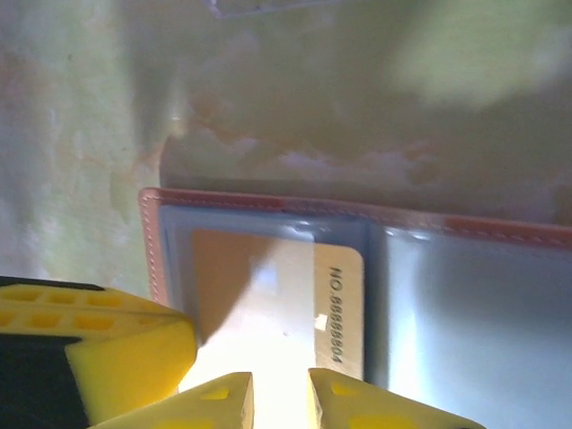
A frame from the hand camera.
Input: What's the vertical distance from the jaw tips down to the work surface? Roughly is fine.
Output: Roughly 3 cm.
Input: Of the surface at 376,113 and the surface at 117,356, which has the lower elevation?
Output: The surface at 376,113.
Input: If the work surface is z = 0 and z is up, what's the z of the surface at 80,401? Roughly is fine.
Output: Roughly 5 cm.
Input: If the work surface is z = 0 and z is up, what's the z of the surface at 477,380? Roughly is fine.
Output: Roughly 0 cm.
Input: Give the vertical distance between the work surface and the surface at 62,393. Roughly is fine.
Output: Roughly 6 cm.
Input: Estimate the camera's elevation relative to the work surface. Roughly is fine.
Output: Roughly 9 cm.
